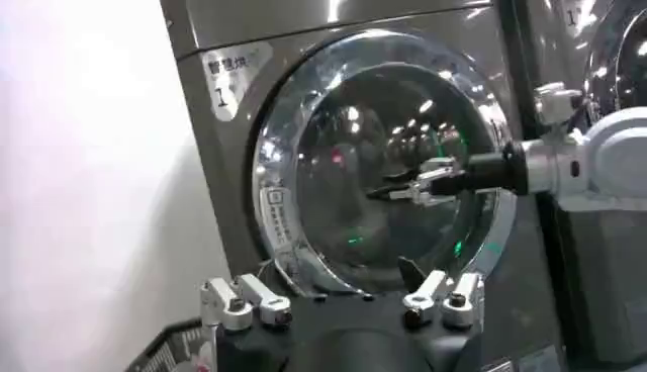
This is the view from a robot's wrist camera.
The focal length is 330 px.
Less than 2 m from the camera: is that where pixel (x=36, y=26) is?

yep

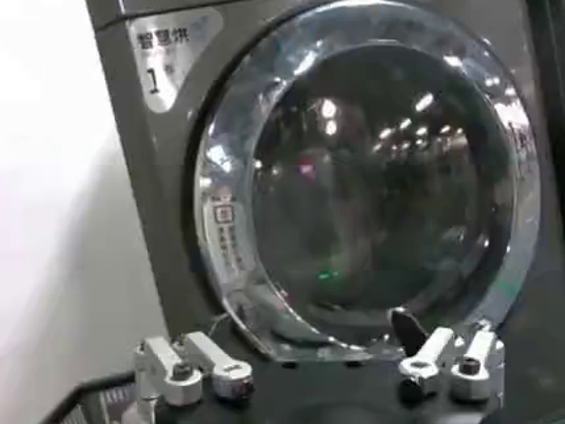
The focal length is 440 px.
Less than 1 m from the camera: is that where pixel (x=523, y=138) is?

yep

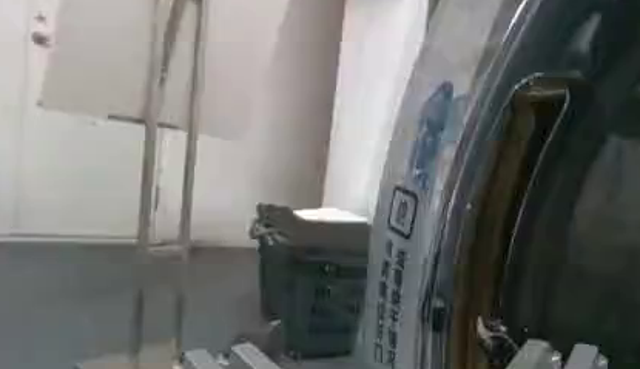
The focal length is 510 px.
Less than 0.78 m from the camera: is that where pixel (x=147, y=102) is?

nope

